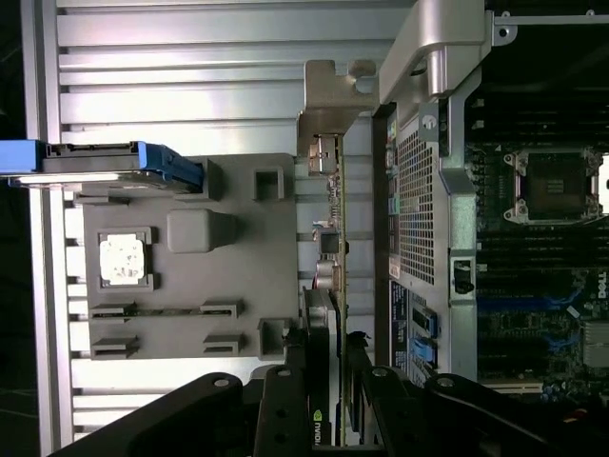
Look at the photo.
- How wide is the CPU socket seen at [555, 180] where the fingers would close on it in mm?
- about 82 mm
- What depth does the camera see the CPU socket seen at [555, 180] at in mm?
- about 367 mm
